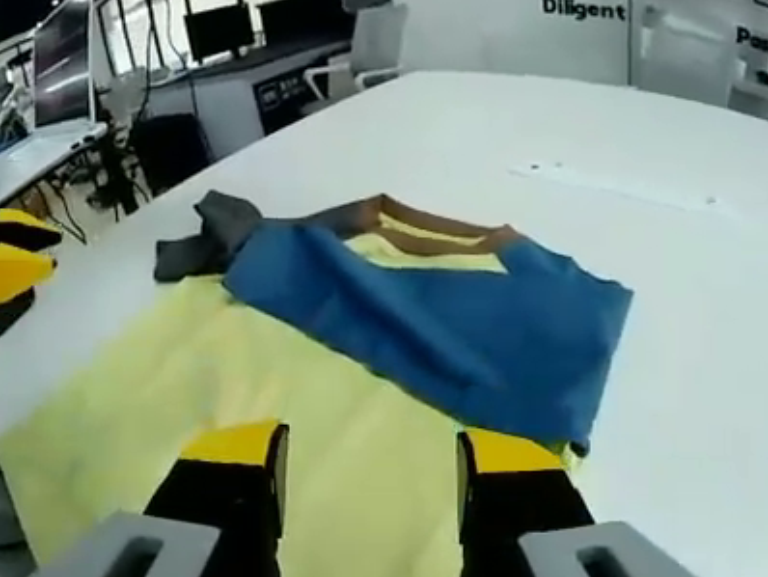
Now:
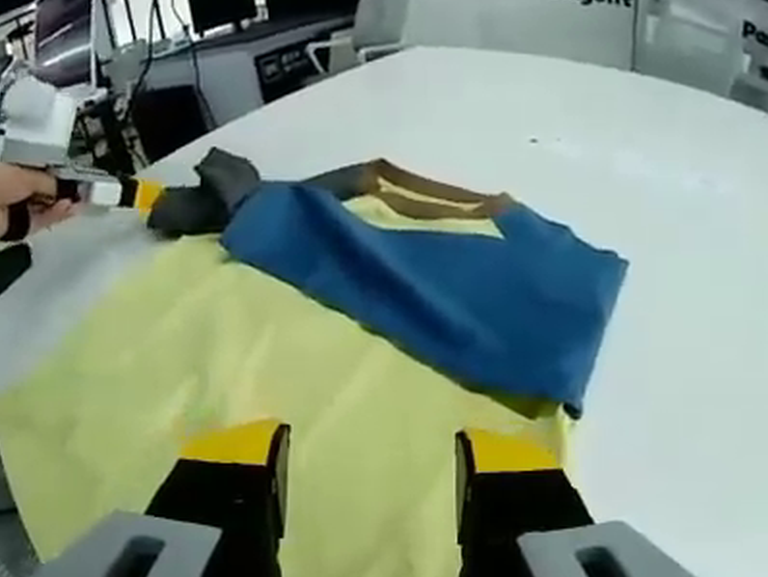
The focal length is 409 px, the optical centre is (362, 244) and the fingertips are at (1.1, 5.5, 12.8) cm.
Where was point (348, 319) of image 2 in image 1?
[353, 362]
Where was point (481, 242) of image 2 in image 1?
[484, 278]
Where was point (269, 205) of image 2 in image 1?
[270, 245]
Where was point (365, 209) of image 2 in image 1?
[367, 247]
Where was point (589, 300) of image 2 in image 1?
[594, 333]
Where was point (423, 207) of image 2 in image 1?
[426, 243]
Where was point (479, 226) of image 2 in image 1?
[482, 262]
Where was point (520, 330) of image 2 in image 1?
[525, 369]
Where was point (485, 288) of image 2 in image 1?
[489, 326]
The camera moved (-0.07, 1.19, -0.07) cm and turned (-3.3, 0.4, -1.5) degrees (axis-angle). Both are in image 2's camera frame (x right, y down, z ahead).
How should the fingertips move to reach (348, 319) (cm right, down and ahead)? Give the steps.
Match in image 1: (353, 362)
Lens distortion: too large to triangulate
Depth ≈ 25.6 cm
Right of the camera = (x − centre x) × depth / focal length = (348 − 362) × 25.6 / 409 = -0.9 cm
Down from the camera = (y − centre y) × depth / focal length = (319 − 244) × 25.6 / 409 = 4.7 cm
From the fingertips = (right, down, depth) − fingertips = (-0.9, 4.7, 25.6) − (1.1, 5.5, 12.8) = (-2.0, -0.8, 12.8) cm
Between the fingers? no
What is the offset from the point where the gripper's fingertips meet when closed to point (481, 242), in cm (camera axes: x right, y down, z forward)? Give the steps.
Match in image 1: (484, 278)
Lens distortion: too large to triangulate
Depth ≈ 29.5 cm
Right of the camera ≈ 8.8 cm
Down from the camera ≈ -0.2 cm
From the fingertips = (right, down, depth) − fingertips = (8.8, -0.2, 29.5) − (1.1, 5.5, 12.8) = (7.7, -5.7, 16.7) cm
Between the fingers? no
